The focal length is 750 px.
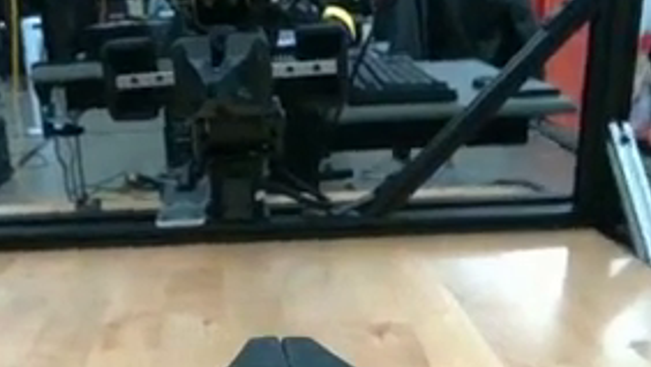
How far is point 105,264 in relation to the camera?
69.3 centimetres

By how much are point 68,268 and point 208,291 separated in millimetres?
152

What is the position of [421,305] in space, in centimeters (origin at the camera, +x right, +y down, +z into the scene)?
(7.4, 9.8, 60.7)

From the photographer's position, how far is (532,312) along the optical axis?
59.5cm

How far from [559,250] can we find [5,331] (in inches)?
19.79

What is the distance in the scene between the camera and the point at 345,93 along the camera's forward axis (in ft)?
2.001

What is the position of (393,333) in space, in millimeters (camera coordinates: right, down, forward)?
(48, 110, 555)

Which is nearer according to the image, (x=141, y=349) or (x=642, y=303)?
(x=141, y=349)

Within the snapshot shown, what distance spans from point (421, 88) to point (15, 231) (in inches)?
25.77

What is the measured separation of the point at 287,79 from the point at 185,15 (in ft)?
0.312

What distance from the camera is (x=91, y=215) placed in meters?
0.787

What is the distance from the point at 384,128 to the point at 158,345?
0.673 metres

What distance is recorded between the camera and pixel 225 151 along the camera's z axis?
746mm

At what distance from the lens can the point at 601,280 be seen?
66.2 cm

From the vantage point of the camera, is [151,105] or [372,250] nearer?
[151,105]

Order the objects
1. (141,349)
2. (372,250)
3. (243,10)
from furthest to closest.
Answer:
(372,250) → (243,10) → (141,349)

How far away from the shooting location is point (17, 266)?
684 mm

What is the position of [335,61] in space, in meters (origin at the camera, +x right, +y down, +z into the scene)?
(0.005, -0.094, 0.599)

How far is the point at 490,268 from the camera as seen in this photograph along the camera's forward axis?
0.684 meters

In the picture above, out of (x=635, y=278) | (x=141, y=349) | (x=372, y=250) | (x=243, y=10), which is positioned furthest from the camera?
(x=372, y=250)

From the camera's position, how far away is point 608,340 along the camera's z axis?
0.552 m

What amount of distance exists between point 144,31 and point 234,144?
0.173m
